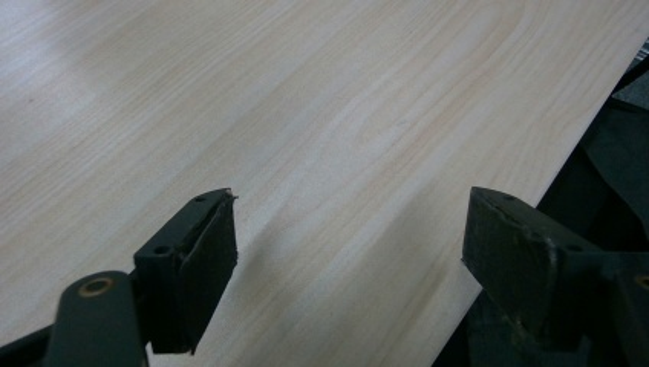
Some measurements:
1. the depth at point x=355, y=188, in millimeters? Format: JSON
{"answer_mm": 122}
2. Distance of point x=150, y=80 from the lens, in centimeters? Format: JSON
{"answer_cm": 14.3}
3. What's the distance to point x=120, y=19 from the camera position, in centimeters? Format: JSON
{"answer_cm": 15.7}
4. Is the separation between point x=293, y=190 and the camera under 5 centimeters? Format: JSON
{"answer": false}
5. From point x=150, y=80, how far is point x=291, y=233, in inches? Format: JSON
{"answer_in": 3.7}
